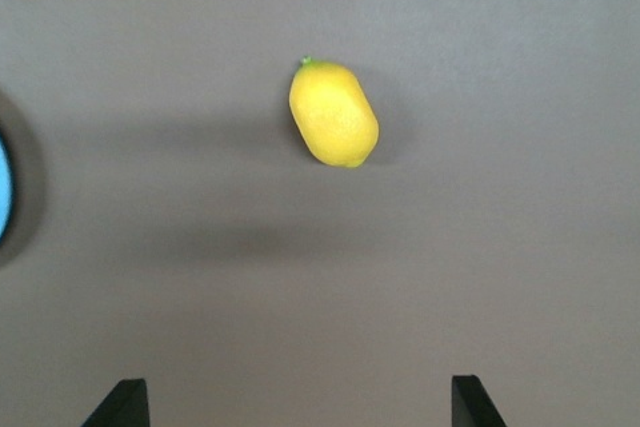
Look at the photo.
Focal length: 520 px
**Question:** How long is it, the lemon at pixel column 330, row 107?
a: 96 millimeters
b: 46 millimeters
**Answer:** a

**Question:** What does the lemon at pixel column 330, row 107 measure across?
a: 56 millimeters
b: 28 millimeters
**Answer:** a

